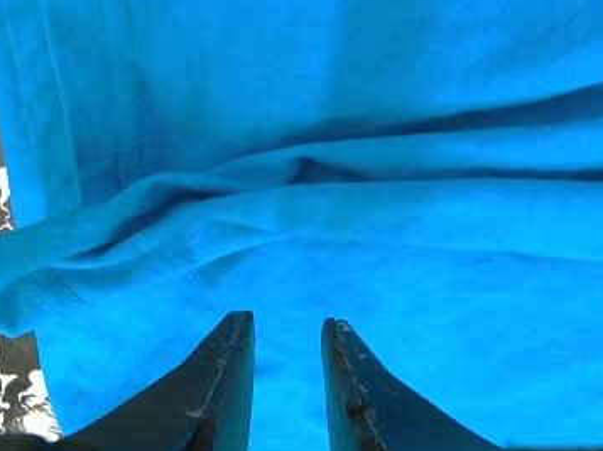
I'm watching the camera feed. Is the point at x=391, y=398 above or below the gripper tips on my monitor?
below
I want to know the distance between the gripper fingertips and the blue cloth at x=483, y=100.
0.069 m
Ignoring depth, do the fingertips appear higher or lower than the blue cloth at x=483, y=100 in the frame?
lower
